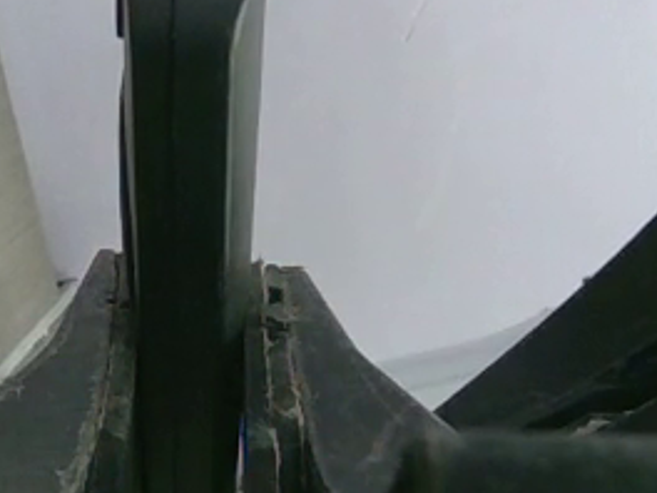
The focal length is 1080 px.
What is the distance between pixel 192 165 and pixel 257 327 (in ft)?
0.068

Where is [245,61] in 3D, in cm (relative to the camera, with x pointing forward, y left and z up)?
(9.9, 0.8, 1.7)

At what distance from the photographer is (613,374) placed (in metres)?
0.203

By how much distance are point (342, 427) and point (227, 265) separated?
0.028 m

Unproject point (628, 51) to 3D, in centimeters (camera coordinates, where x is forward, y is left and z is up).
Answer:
(83.5, -22.8, 15.1)

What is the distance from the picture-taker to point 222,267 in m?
0.109

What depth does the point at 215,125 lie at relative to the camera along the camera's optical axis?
9.9 centimetres

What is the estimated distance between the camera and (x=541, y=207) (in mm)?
857

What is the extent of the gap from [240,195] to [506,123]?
0.755 m

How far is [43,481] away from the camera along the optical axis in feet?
0.240

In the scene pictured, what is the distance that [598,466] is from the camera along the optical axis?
37 mm

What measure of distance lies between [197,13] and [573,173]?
78.7 cm

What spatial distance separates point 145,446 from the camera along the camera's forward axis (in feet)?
0.410

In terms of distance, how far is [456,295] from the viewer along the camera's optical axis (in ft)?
2.850

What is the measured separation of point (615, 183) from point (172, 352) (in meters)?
0.779

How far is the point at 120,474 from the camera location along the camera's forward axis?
8.5 cm

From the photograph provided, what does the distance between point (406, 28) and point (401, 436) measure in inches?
30.06

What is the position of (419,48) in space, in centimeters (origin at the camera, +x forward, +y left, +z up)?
(82.9, -6.8, 15.4)
